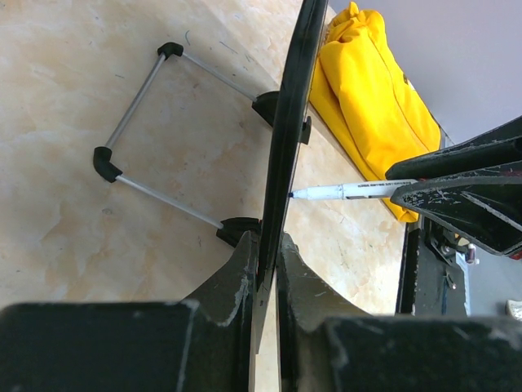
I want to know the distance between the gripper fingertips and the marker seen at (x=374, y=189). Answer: 3.3 in
